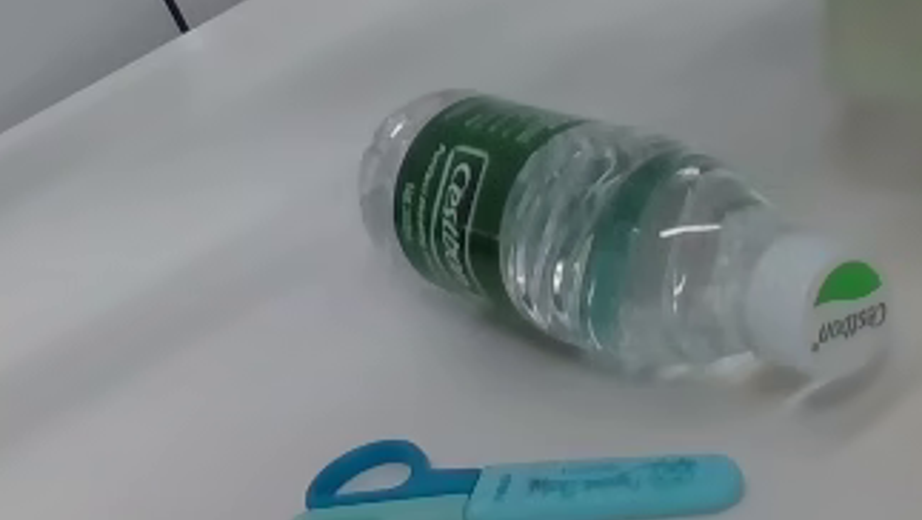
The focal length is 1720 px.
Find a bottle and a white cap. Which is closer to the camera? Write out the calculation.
Bottle: pixel (609, 238), depth ≈ 43.0 cm
White cap: pixel (817, 304), depth ≈ 38.9 cm
Comparison: 38.9 < 43.0
Answer: white cap
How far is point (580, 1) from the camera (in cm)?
70.2
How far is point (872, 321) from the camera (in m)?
0.399
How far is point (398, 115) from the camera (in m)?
0.525
